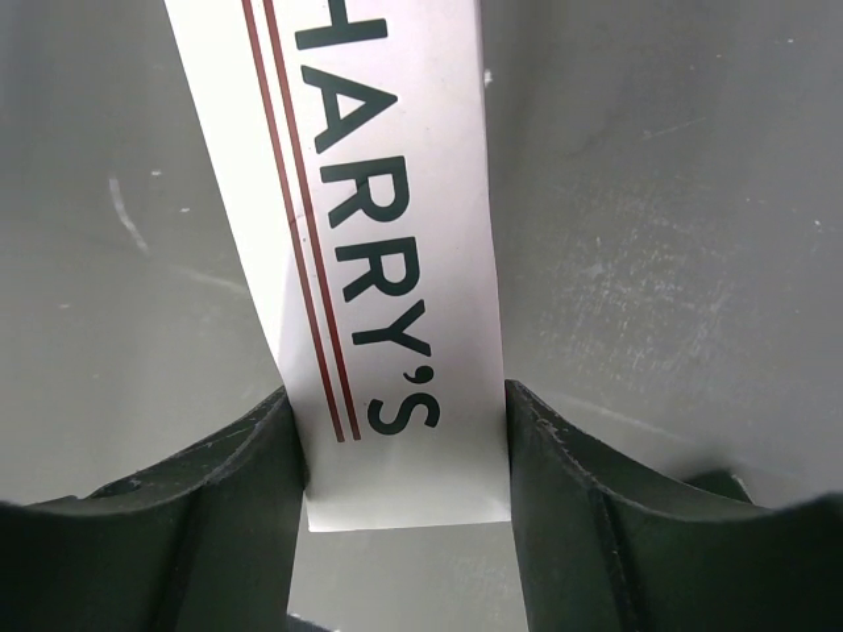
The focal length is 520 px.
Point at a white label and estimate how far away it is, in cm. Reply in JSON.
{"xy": [340, 105], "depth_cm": 9.4}
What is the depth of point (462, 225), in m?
0.104
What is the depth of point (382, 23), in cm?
8.9
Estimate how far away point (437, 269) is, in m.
0.107
